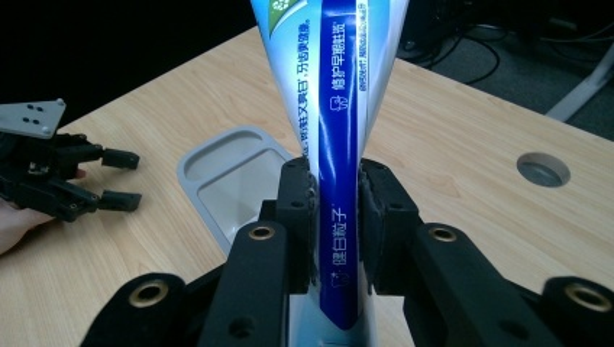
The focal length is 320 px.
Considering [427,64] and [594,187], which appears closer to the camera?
[594,187]

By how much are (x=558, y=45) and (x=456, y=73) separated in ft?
1.774

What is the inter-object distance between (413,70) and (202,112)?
0.321 m

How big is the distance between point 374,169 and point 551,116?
144.9 centimetres

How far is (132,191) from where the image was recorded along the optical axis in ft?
1.261

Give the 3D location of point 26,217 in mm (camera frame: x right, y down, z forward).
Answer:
(-281, 45, 314)

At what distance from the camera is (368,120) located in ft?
0.316

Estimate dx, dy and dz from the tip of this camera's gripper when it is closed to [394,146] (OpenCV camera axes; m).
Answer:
(0.098, -0.039, 0.268)

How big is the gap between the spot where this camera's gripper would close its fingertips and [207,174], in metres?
0.159

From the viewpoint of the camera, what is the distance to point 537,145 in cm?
35.5

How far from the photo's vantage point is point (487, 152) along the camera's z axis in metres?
0.358

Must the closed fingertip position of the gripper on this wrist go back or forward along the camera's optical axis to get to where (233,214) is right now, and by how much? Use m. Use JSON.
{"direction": "forward", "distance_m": 0.109}

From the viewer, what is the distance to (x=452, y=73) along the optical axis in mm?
1473

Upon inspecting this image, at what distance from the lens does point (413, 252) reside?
73 mm

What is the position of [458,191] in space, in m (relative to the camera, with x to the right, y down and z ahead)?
(0.160, 0.019, 0.330)

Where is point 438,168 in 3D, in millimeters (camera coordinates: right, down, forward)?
(147, -5, 352)

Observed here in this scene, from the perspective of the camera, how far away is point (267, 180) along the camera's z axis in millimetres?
239

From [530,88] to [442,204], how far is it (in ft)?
4.528

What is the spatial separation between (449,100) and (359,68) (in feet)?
1.238

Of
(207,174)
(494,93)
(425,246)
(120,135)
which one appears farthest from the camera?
(494,93)

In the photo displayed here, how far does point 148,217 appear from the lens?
1.170 feet

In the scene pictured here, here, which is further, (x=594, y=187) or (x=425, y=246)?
(x=594, y=187)

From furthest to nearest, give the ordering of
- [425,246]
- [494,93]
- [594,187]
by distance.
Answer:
[494,93]
[594,187]
[425,246]

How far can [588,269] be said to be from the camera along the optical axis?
26.7cm

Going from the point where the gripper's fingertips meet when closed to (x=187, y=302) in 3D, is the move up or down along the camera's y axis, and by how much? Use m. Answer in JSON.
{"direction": "down", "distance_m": 0.019}

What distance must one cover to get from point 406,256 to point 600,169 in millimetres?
377

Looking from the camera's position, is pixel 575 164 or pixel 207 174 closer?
pixel 207 174
